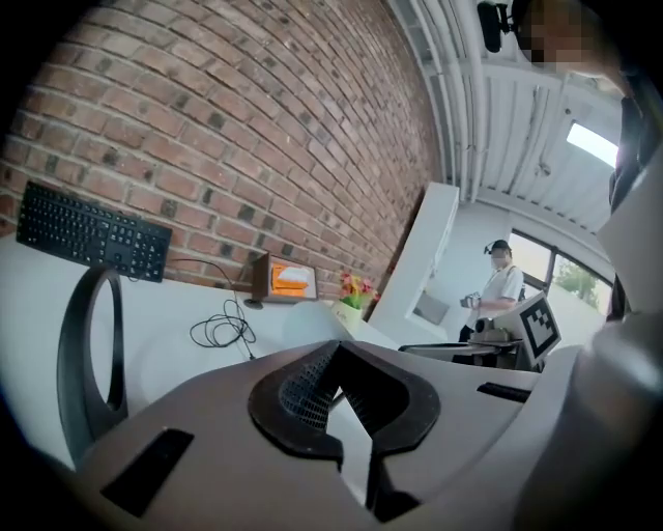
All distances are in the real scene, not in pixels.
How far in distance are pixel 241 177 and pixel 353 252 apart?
2.066 feet

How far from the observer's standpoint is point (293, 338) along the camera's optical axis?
27.2 centimetres

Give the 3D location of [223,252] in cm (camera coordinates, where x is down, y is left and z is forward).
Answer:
(-3.3, 31.3, 38.5)

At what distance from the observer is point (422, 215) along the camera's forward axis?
46.18 inches

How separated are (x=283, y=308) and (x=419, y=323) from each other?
1104mm

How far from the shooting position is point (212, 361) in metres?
0.184

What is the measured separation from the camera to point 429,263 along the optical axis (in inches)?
42.51

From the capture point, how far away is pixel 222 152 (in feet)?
0.935

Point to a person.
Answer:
(501, 285)

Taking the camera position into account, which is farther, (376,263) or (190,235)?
(376,263)

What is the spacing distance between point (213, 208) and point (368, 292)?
54.5 cm

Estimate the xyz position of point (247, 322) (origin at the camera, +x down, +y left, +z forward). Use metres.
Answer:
(0.135, 0.205, 0.327)

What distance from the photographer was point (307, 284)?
52.3 centimetres

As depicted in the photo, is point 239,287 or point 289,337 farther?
point 239,287

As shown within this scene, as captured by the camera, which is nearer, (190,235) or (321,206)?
(190,235)

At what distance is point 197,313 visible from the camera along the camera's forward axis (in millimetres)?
255

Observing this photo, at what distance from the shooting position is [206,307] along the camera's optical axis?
290 millimetres

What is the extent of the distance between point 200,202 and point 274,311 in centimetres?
35.1
